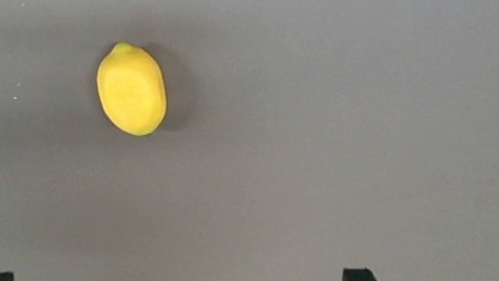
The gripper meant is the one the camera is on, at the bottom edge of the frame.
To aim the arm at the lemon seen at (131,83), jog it 0.06m left and 0.01m up.
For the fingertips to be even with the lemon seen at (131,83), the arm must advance 0.35m.
